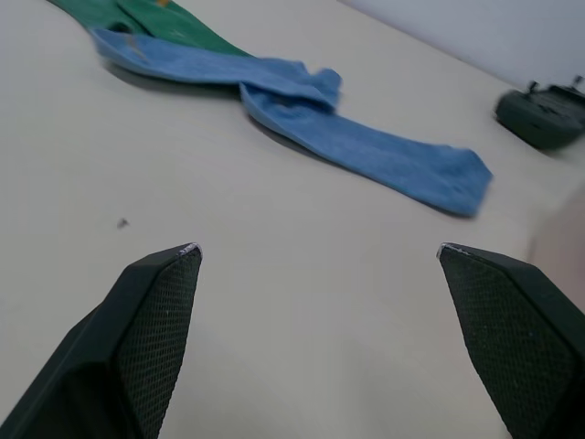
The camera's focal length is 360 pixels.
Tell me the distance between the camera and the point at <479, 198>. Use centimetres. 29.0 centimetres
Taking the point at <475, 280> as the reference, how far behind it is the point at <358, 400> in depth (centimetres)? 5.1 centimetres
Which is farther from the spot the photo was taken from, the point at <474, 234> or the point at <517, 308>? The point at <474, 234>
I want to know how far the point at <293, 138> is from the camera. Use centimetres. 27.2 centimetres
